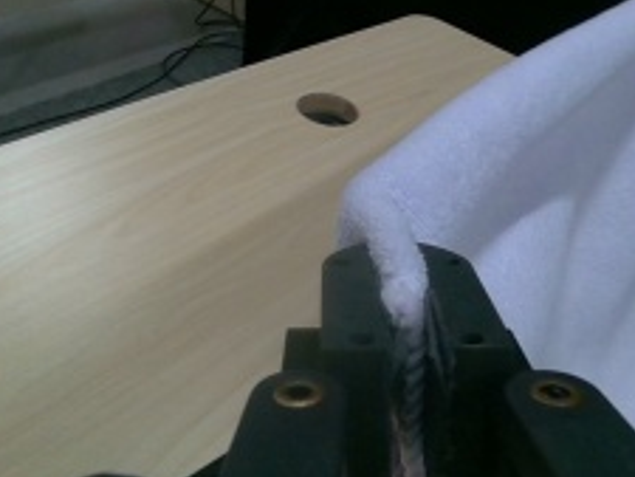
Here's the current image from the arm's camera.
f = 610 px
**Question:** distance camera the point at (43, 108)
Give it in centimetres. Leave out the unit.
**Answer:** 159.8

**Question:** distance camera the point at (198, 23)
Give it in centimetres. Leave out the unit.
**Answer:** 209.1

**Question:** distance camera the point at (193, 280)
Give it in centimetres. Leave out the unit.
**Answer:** 32.3

